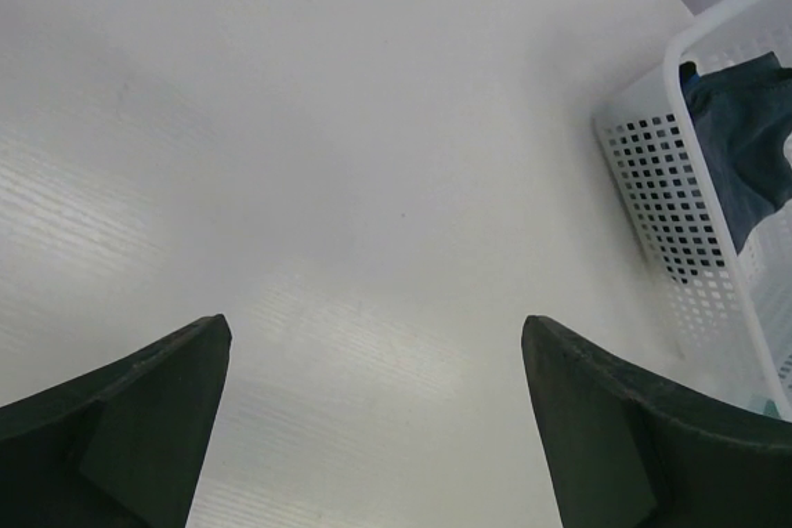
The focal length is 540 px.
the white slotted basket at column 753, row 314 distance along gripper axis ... 6 inches.
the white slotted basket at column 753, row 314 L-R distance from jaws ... Right 11 inches.
